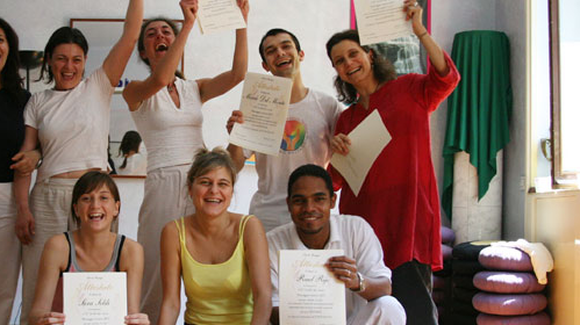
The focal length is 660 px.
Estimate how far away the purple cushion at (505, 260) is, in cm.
377.9
